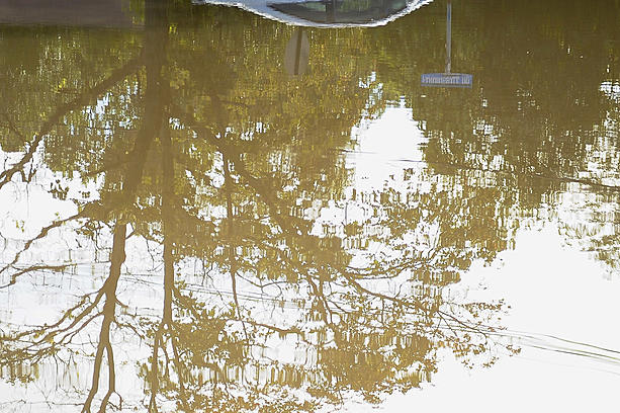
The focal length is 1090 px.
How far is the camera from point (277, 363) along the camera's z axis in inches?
236

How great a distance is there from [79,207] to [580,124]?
5.24 meters

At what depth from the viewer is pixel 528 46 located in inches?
593

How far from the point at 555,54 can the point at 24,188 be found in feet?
26.4

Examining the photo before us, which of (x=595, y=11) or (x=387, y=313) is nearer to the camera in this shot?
(x=387, y=313)

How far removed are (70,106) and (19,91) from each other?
0.86m

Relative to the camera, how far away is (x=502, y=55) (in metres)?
14.3

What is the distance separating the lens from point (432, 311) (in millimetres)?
6750

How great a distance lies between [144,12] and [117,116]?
7.24m

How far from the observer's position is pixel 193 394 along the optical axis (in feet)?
18.6

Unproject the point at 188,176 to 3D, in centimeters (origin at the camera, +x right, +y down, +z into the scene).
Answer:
(-103, -25, 924)

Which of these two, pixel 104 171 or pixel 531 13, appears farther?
pixel 531 13

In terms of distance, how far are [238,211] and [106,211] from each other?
1021 mm

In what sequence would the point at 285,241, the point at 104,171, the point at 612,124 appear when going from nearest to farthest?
the point at 285,241
the point at 104,171
the point at 612,124

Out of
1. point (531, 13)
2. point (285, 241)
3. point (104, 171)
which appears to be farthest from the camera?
point (531, 13)

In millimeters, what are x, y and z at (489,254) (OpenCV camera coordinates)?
(1246, 336, 7681)

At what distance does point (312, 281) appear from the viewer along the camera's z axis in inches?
282

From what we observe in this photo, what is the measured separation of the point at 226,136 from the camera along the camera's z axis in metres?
10.5

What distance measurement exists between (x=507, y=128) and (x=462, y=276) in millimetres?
3869

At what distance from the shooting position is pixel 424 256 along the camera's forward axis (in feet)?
25.3

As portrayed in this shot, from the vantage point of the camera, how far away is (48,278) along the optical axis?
23.3ft

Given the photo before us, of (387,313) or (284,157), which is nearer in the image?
(387,313)

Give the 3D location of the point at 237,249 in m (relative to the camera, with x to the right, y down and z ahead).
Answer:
(-0.51, 0.30, 7.66)
